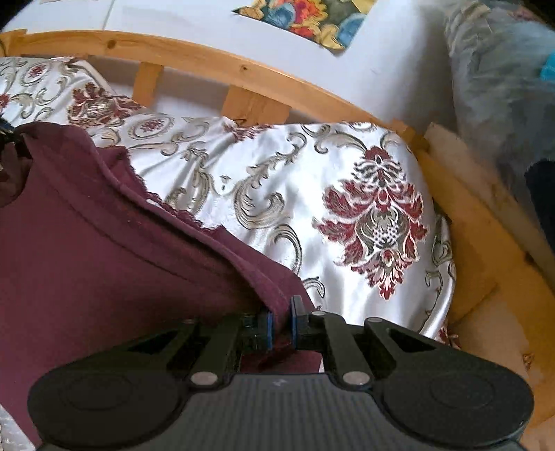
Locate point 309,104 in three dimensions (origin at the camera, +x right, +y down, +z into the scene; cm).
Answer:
(5.7, -21.7, 42.7)

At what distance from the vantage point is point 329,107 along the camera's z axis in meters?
0.43

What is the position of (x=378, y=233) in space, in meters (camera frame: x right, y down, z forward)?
(0.116, 0.009, 0.284)

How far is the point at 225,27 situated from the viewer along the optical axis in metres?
0.39

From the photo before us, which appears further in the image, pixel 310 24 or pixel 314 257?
pixel 310 24

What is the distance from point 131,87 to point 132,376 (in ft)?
1.78

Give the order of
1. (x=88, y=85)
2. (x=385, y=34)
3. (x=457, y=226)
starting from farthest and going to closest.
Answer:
(x=385, y=34), (x=88, y=85), (x=457, y=226)

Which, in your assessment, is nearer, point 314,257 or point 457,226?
point 314,257

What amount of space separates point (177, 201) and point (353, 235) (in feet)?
0.64

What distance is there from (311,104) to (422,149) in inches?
9.25

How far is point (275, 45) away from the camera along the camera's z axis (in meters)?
0.42

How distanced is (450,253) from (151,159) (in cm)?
40.9

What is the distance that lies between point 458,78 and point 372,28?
21.1cm

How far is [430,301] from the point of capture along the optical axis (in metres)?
0.26

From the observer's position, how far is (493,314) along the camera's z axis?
0.22 m

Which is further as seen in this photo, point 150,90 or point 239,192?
point 150,90

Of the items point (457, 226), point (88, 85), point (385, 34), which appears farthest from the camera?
point (385, 34)

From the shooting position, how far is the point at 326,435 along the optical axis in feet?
0.12

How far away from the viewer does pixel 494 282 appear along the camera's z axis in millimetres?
230

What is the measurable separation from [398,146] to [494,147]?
5.76 inches

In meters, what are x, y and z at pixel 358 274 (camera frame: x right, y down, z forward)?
(0.085, 0.051, 0.259)

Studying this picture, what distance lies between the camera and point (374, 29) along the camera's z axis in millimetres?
385

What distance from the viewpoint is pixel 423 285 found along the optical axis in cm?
27.9
